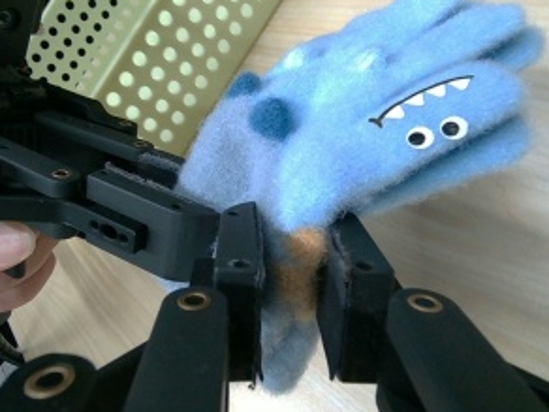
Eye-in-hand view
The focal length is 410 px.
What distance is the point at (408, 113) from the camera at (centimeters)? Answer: around 8.7 cm
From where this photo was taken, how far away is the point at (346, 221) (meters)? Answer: around 0.092 m
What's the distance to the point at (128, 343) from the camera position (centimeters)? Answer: around 26.1 cm
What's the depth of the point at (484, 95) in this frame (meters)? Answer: around 0.081 m
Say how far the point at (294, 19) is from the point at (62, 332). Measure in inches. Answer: around 11.6 in
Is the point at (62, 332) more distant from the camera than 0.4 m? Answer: no
